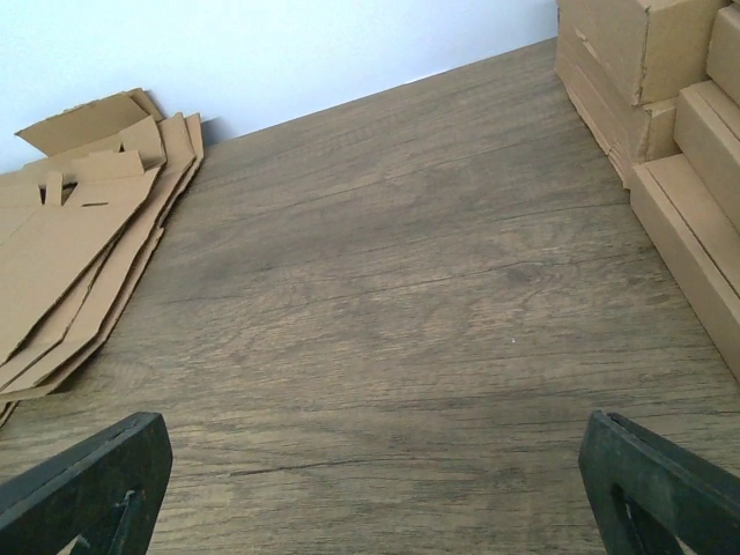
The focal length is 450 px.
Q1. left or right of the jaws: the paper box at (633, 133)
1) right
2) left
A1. 1

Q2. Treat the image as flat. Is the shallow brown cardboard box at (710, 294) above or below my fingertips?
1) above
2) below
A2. 1

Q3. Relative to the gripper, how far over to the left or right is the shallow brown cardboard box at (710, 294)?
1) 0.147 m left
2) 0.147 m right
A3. 2

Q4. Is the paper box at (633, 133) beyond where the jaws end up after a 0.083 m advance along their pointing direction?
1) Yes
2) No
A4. 1

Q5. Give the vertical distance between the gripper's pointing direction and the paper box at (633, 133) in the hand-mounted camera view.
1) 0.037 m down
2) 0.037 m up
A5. 2

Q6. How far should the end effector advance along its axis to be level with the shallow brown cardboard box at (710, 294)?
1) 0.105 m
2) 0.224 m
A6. 1

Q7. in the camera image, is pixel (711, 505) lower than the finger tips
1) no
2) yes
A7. 2

